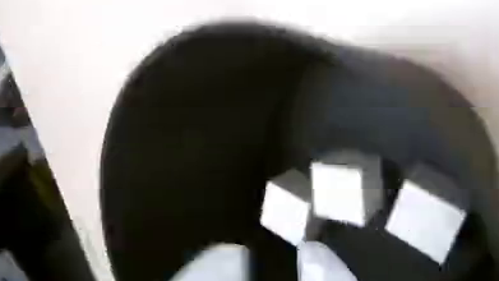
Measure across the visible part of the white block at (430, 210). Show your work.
Real size ~ 3.0 cm
Edges: (411, 244), (448, 179)
Apparent size = sqrt((448 - 411)**2 + (244 - 179)**2) = 75 px
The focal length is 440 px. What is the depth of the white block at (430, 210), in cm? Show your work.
Distance from the camera = focal length * real size / apparent size = 440 * 3.0 / 75 = 17.6 cm
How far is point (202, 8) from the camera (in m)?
0.246
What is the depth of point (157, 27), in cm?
27.0
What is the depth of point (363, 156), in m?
0.199
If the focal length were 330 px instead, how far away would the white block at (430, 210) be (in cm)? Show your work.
Distance from the camera = focal length * real size / apparent size = 330 * 3.0 / 75 = 13.2 cm
